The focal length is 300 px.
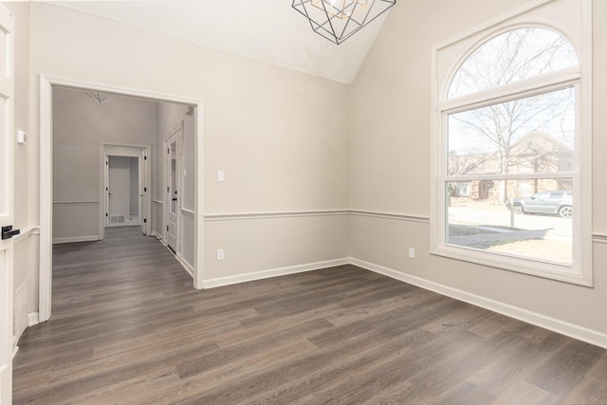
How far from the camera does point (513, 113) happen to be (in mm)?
2668

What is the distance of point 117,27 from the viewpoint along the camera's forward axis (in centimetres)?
275

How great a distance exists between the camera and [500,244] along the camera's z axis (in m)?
2.80

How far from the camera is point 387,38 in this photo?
12.2 feet

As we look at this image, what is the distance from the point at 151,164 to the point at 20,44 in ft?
16.4

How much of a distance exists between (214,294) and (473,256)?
8.75ft

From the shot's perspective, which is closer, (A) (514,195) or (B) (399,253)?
(A) (514,195)

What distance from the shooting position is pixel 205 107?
324 centimetres

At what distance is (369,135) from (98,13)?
3.18 meters

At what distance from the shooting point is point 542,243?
2.52 m

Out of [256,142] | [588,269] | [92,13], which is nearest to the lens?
[588,269]

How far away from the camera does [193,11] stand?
2.90 metres

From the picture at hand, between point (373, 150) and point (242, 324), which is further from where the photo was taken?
point (373, 150)

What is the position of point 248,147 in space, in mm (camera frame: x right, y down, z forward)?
(-663, -657, 3533)

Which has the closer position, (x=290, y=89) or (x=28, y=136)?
(x=28, y=136)

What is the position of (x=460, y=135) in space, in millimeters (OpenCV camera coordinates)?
(1642, -704, 3094)

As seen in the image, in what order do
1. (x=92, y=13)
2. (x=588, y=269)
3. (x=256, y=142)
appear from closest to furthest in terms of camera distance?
(x=588, y=269) → (x=92, y=13) → (x=256, y=142)

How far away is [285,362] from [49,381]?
1.36 metres

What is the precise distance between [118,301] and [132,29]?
264cm

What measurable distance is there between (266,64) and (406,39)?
1.69 metres

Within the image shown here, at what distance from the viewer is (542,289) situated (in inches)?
95.8

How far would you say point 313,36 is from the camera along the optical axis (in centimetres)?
361

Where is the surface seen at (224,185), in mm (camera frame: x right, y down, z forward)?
(-911, -196, 3402)
